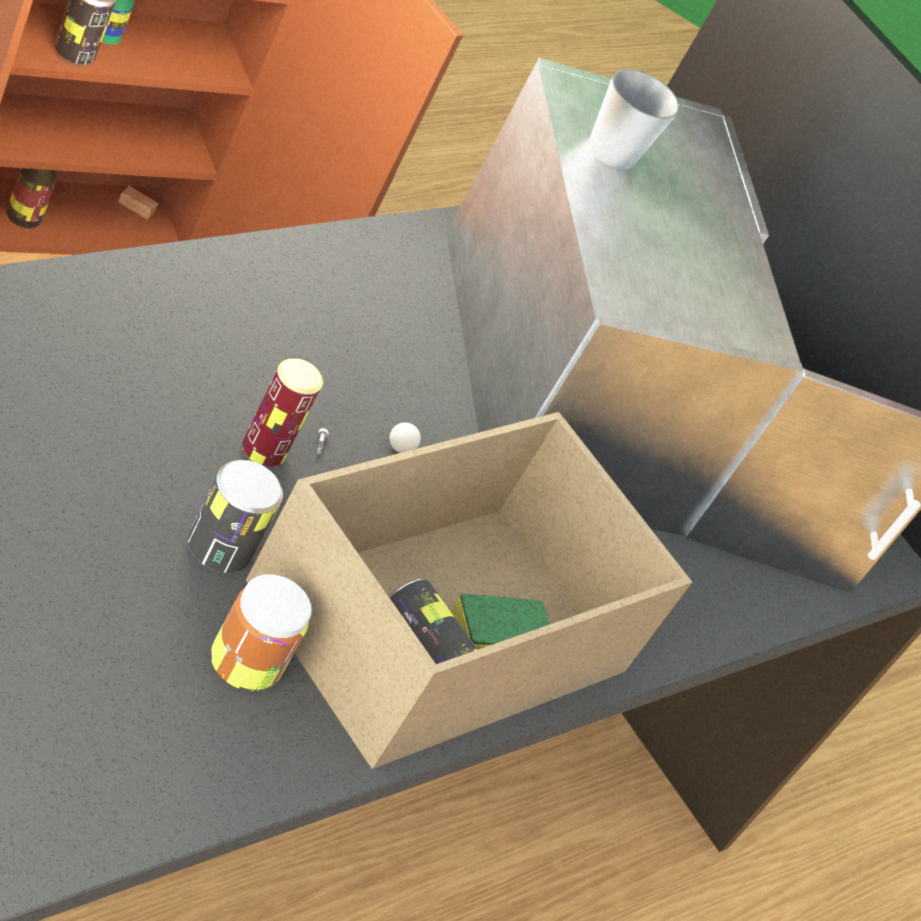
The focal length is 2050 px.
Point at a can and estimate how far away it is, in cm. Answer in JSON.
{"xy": [235, 516], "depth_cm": 216.3}
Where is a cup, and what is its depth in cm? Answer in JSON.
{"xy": [632, 118], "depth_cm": 245.0}
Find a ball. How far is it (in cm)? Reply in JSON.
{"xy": [404, 437], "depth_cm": 244.6}
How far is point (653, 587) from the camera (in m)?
2.298
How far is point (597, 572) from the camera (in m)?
2.362
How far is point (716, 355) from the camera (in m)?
2.344
